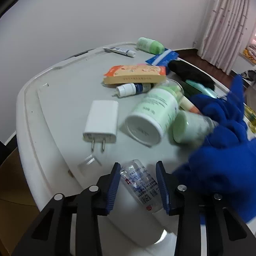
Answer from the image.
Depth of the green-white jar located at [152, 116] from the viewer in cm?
Somewhere near 11.5 centimetres.

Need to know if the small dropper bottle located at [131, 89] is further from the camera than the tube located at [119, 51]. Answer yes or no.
no

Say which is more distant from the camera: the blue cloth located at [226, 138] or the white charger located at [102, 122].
The white charger lies farther out.

